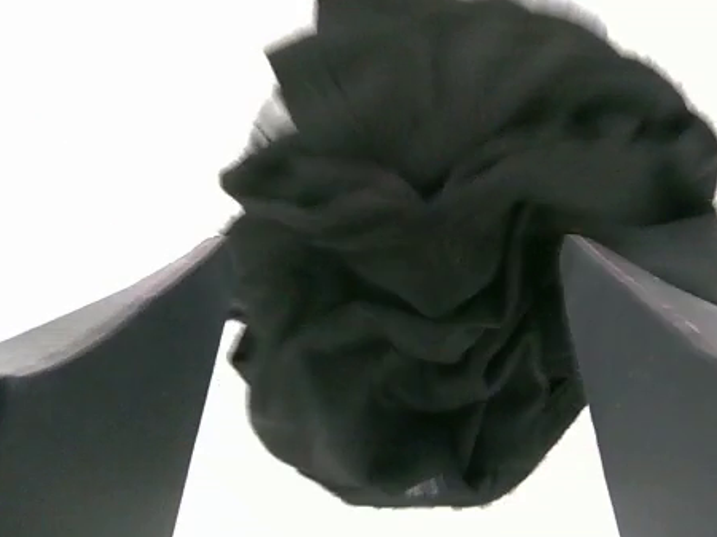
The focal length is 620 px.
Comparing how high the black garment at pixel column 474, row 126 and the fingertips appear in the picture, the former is higher.
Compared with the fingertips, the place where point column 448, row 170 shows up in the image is higher.
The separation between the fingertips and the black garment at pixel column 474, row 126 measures 6 cm.
